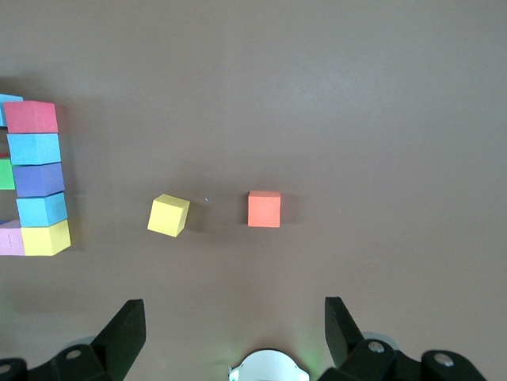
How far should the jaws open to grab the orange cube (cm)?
6.0cm wide.

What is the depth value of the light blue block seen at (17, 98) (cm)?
The depth is 59.3cm.

